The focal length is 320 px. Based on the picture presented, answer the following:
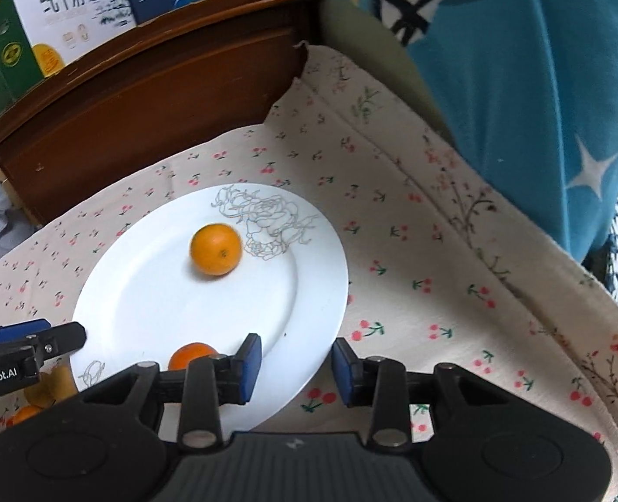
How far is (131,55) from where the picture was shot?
0.838 ft

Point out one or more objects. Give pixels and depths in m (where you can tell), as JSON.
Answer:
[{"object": "plate", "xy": [307, 279], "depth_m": 0.187}, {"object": "blue pillow", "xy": [538, 105], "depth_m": 0.082}, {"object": "darker orange", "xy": [192, 356]}]

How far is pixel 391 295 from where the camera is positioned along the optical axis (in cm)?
18.6

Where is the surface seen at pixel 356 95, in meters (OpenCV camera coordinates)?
(0.036, -0.117, 0.223)

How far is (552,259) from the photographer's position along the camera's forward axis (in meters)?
0.106

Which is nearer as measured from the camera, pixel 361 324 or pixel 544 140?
pixel 544 140

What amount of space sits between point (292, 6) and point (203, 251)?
274 mm

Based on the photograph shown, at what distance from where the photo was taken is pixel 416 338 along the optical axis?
16.3cm

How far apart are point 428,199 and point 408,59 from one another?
0.273 feet

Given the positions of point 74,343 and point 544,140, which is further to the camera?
point 74,343

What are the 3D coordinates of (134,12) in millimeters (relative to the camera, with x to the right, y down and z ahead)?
(-313, -448, 413)

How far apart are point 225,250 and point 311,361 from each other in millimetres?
91

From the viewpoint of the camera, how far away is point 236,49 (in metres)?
0.294

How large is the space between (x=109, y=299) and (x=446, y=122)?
0.757 ft

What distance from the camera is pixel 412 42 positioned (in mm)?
131

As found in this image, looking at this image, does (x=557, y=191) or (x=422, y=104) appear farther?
(x=422, y=104)

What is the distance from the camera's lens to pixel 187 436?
5.5 centimetres

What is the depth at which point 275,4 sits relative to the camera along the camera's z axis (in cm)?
25.7
